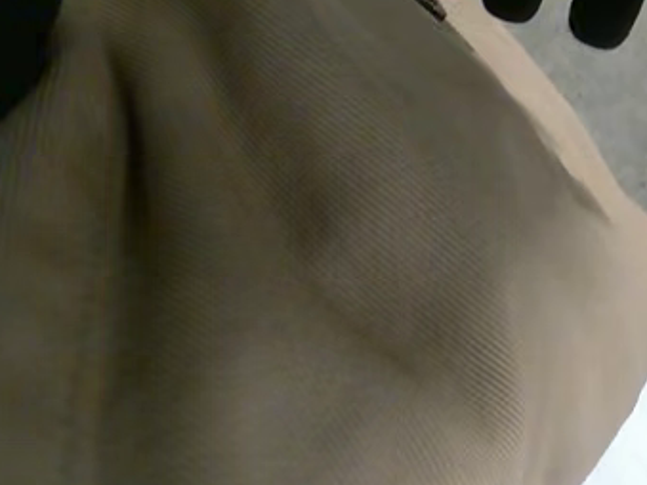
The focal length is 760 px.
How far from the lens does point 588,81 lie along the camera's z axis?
691 mm

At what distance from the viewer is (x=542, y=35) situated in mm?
728

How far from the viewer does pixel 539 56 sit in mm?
728

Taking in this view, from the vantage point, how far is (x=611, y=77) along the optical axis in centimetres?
67.6
